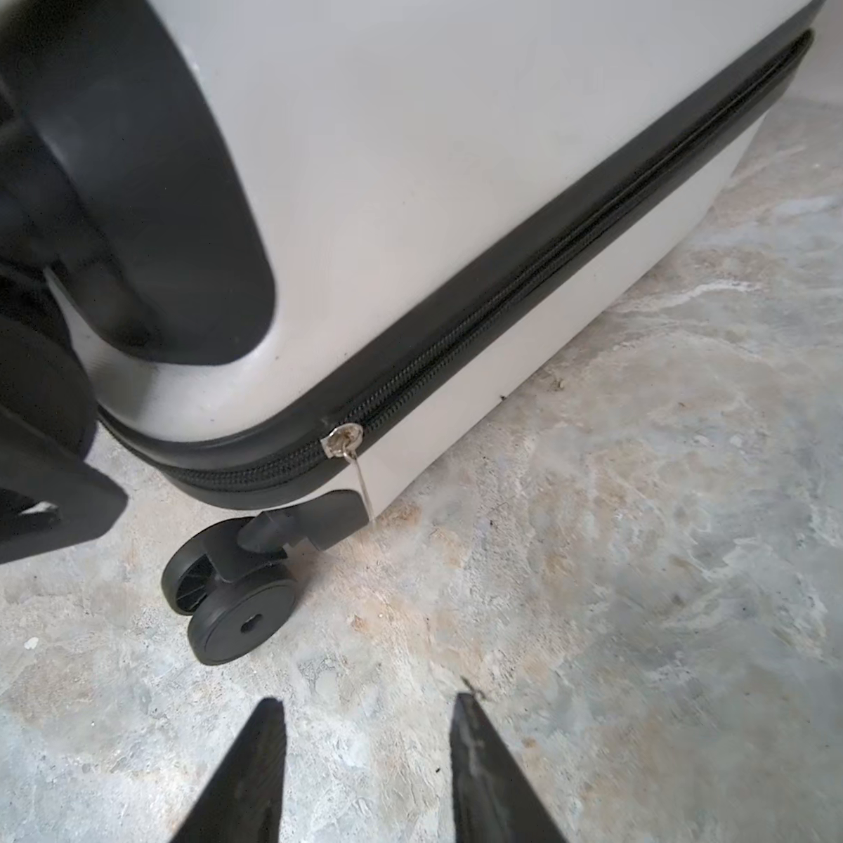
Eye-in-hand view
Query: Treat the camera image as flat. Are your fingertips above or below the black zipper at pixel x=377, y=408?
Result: Below.
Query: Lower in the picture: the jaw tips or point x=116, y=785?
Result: Point x=116, y=785.
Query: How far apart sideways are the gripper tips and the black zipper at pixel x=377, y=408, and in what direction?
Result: 9 mm to the right.
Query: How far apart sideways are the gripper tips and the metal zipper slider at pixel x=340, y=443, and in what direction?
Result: 3 mm to the left.
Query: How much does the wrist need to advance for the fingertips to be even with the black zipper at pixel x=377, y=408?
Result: 85 mm.
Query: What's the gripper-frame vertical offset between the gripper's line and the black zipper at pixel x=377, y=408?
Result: 30 mm up.
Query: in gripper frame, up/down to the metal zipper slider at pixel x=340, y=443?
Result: 22 mm up.
